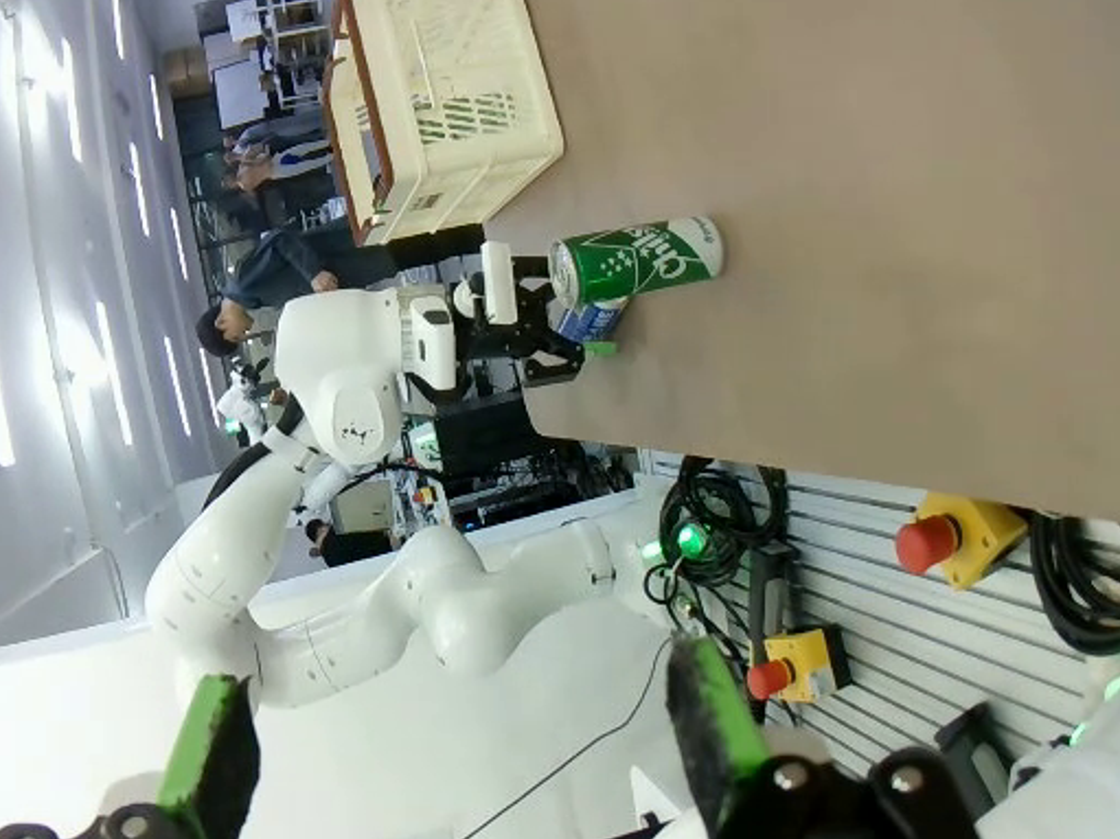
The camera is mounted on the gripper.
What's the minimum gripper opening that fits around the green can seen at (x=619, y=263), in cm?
It measures about 5 centimeters.
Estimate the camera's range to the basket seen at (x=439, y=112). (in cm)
The camera is 78 centimeters from the basket seen at (x=439, y=112).
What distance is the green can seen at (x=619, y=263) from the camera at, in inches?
23 inches from the camera.
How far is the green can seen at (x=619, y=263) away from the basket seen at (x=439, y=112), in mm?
That's roughly 336 millimeters.
